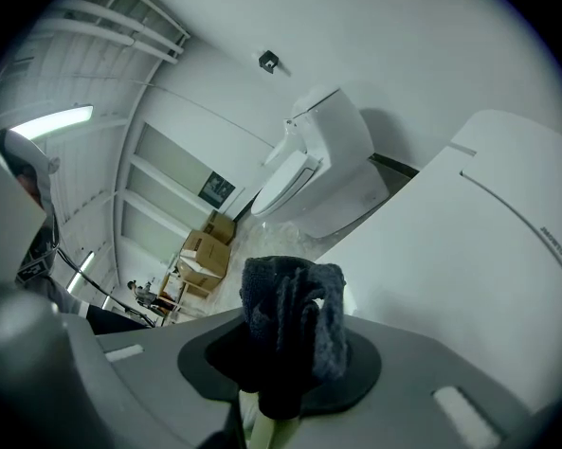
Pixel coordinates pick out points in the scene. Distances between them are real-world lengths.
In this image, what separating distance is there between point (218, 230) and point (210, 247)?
1.617ft

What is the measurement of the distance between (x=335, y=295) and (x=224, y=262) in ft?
7.059

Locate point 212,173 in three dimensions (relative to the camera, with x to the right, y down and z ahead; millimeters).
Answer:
(-1239, -939, 2421)

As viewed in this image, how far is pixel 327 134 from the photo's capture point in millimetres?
496

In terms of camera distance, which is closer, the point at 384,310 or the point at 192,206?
the point at 384,310

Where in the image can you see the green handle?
(261, 436)

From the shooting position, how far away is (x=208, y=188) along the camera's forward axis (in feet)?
8.423

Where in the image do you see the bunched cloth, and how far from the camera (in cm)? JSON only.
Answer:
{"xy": [291, 306], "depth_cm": 6.9}

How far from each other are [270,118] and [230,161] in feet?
3.082

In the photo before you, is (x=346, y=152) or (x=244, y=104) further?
(x=244, y=104)

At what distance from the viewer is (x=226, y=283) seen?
1705 millimetres

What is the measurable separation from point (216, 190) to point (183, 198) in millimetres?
698

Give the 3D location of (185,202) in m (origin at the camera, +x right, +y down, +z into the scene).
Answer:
(-1.903, -0.470, 2.549)

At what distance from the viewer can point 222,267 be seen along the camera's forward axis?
1.891m

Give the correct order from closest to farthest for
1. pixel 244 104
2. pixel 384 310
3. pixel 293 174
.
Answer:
pixel 384 310, pixel 293 174, pixel 244 104

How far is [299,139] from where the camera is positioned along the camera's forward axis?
139.3 cm

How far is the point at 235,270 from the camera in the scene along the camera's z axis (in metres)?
1.713

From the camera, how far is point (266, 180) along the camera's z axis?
8.257ft

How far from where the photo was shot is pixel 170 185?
2347 mm
